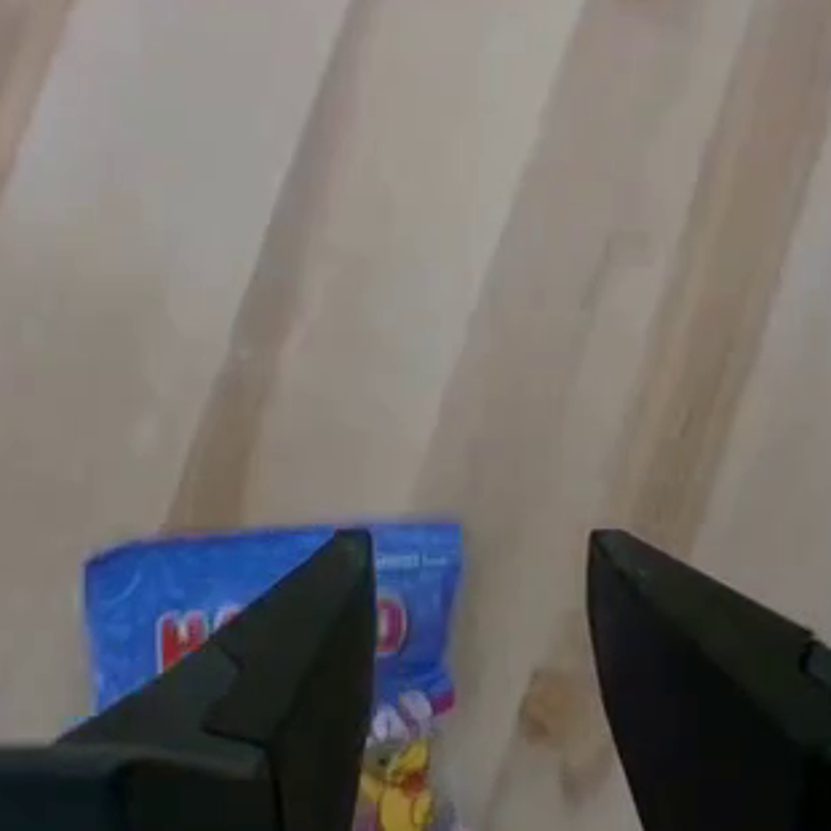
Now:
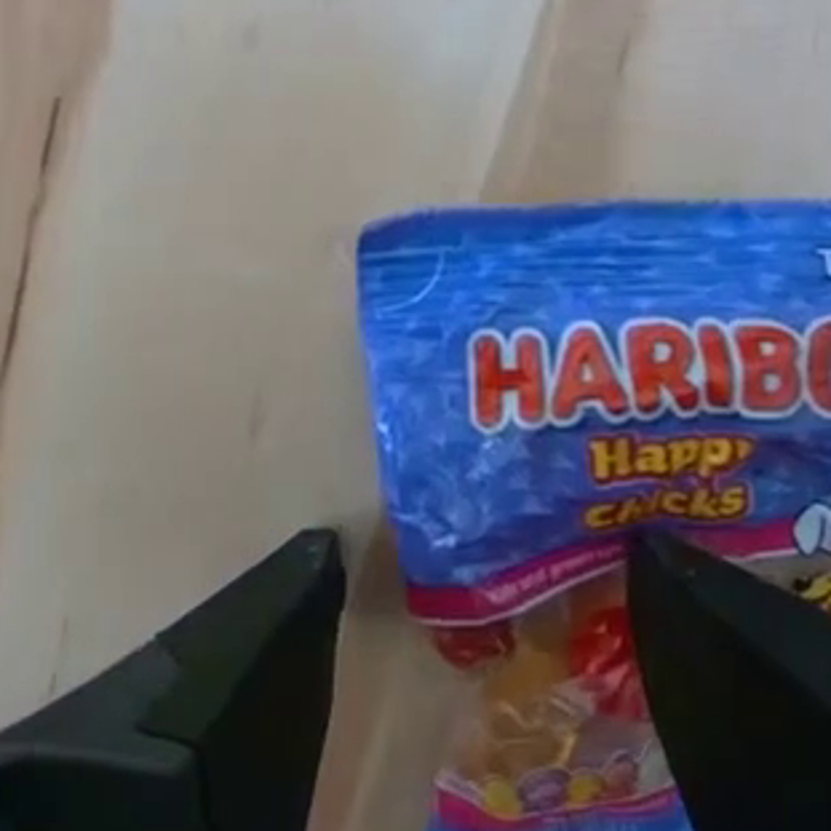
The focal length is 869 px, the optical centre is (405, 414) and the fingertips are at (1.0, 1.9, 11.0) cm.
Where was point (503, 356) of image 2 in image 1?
[179, 631]
